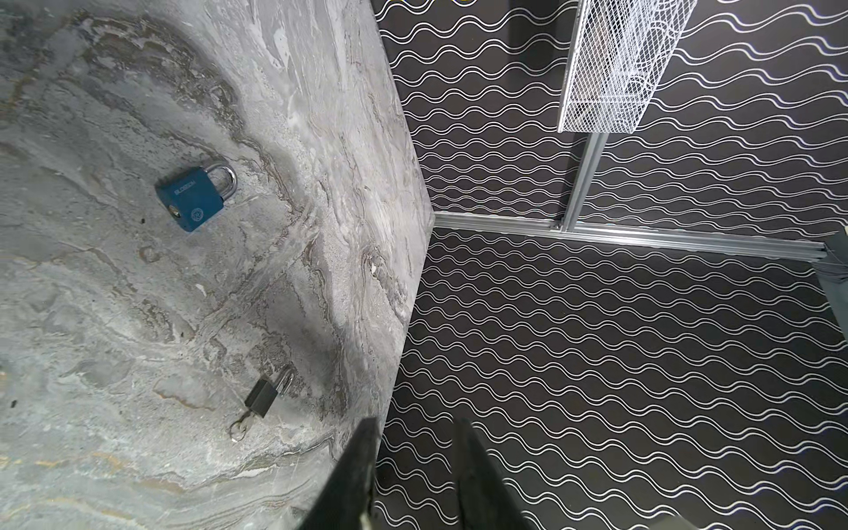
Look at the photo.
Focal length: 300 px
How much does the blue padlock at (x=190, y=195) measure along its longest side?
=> roughly 0.064 meters
